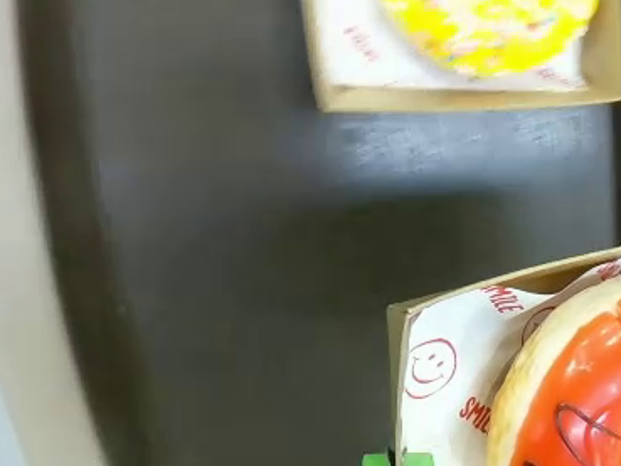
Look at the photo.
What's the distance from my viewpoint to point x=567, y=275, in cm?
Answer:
15.1 cm.
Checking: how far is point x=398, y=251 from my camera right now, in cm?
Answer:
28.3 cm.
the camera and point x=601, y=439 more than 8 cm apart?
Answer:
Yep.
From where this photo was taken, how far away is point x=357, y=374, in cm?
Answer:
29.4 cm.
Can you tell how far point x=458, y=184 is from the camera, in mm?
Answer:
276 mm.
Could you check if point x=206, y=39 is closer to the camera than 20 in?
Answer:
Yep.
